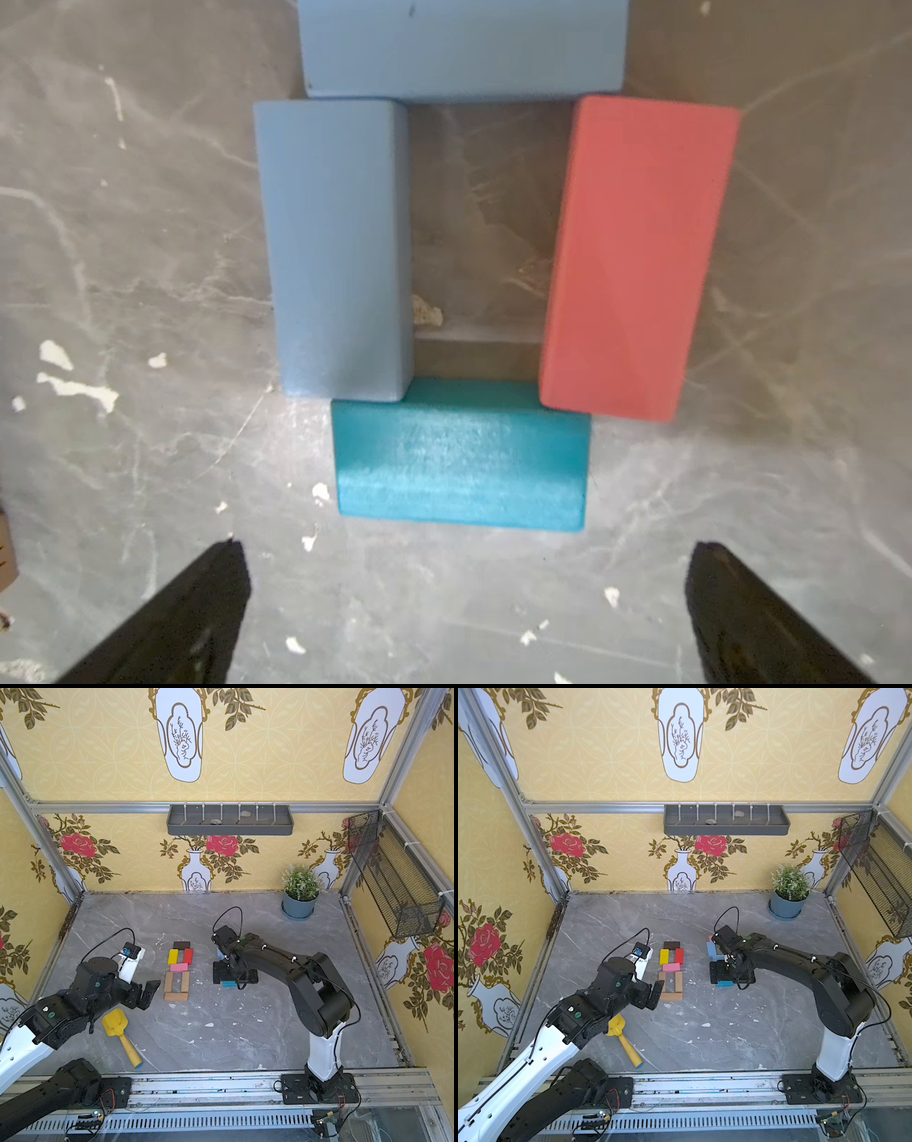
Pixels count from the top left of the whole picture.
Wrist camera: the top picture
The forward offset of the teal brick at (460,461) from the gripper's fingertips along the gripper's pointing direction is 20 mm.
